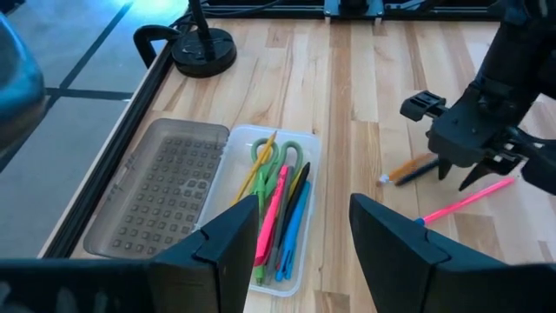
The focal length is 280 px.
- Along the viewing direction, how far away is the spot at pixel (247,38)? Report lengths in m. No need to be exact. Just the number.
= 0.61
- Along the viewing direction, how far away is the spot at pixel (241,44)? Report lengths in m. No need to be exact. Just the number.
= 0.60
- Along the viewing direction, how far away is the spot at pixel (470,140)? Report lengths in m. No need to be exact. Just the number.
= 0.27
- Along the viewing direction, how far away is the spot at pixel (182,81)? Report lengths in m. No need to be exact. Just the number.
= 0.55
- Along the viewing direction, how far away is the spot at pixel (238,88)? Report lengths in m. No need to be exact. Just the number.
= 0.52
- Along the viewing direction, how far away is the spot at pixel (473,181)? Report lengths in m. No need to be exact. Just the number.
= 0.35
